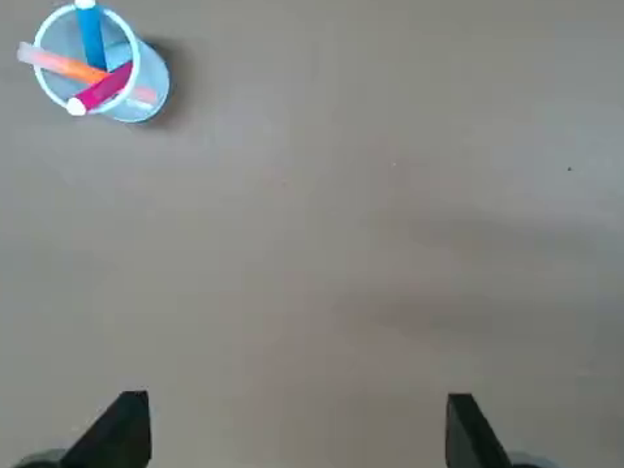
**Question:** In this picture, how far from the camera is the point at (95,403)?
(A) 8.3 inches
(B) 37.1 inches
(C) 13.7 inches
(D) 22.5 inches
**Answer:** D

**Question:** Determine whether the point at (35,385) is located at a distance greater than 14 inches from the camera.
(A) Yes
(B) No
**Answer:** A

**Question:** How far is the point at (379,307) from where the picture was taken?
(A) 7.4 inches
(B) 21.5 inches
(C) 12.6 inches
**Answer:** B

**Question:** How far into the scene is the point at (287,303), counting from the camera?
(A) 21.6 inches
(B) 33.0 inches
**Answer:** A

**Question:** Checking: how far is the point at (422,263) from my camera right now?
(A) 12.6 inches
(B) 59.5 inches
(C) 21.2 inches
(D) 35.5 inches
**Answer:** C

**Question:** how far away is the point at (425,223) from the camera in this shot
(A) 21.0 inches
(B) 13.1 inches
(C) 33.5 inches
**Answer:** A

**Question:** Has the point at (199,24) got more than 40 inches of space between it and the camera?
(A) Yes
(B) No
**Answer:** B

